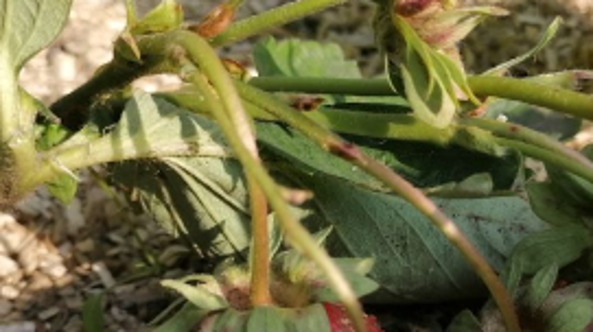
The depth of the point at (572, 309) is 0.23 metres.
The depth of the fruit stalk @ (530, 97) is 0.23 metres.
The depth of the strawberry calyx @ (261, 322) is 0.22 metres.
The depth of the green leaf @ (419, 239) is 0.25 metres.
